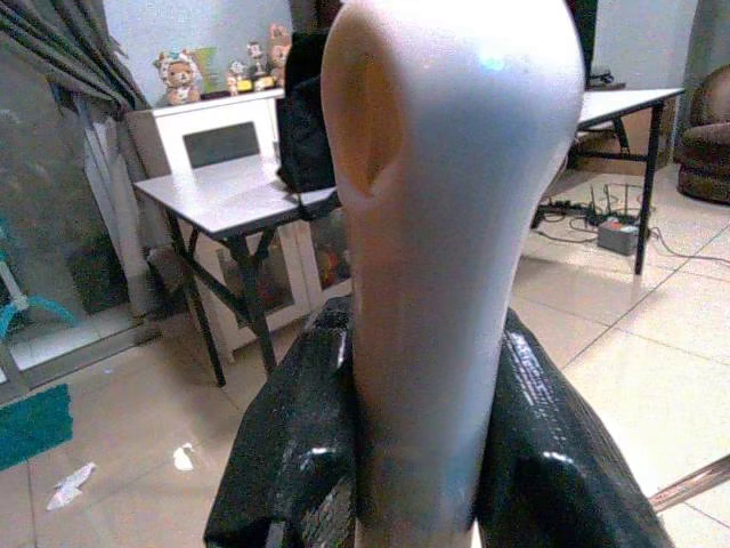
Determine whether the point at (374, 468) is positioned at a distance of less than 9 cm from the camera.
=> Yes
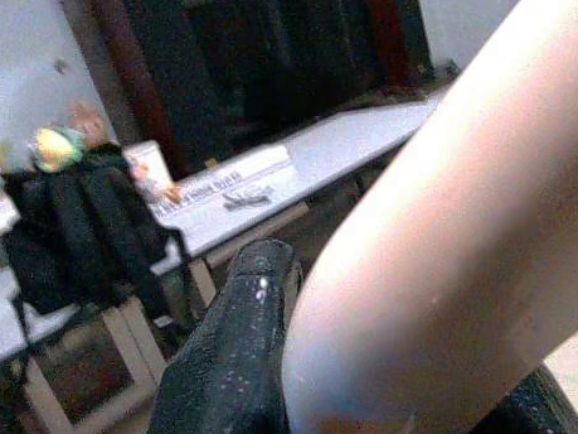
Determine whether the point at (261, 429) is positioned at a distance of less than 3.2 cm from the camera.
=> No
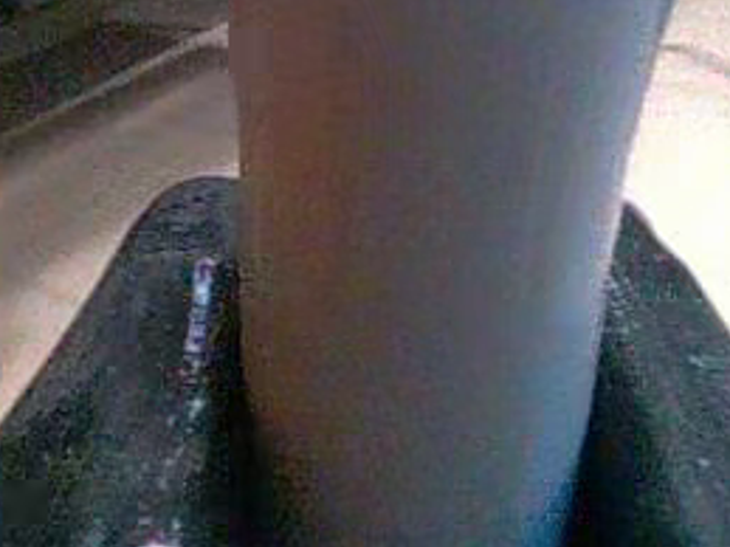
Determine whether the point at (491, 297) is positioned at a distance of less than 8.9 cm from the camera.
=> Yes
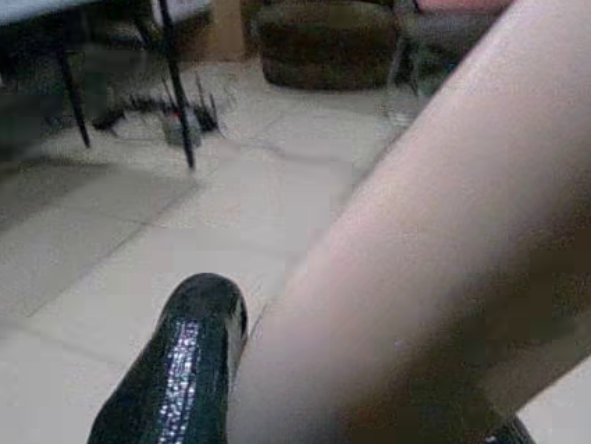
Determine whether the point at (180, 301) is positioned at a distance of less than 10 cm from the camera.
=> Yes
